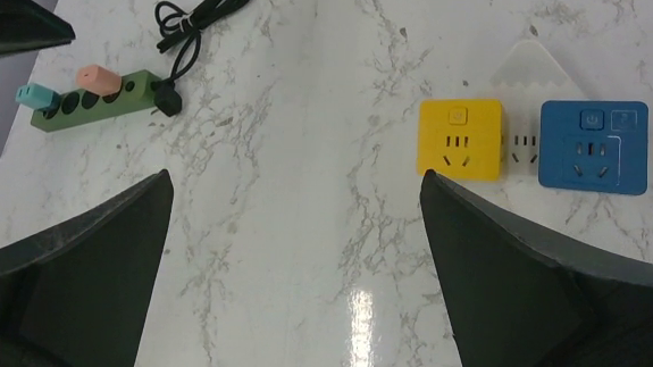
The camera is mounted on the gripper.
How far forward until the jaws are level with the yellow socket block? Answer in a sentence.
In the pointing direction, the distance still to close between the jaws and the yellow socket block is 0.12 meters.
Should the end effector go left or right so it's aligned with the yellow socket block? Answer in a sentence.
For alignment with the yellow socket block, the direction of travel is right.
